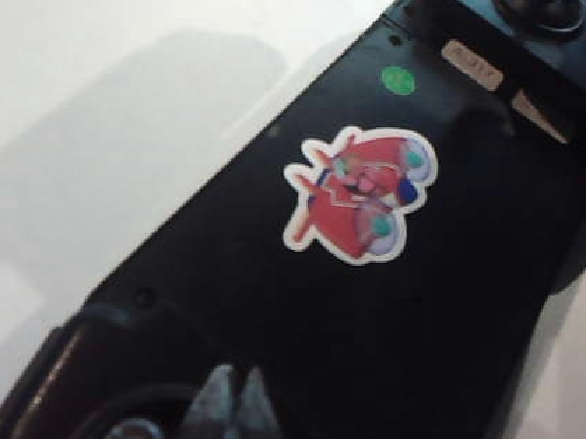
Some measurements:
Q: The sticker, left or right of the fingertips, and how much?
A: In the left-right direction, the sticker is displaced from the claw by 23 mm to the right.
Q: How much further along its pointing direction must the tool tip go to reach the level of the sticker?
A: The remaining forward travel before the fingers are even with the sticker is 62 mm.
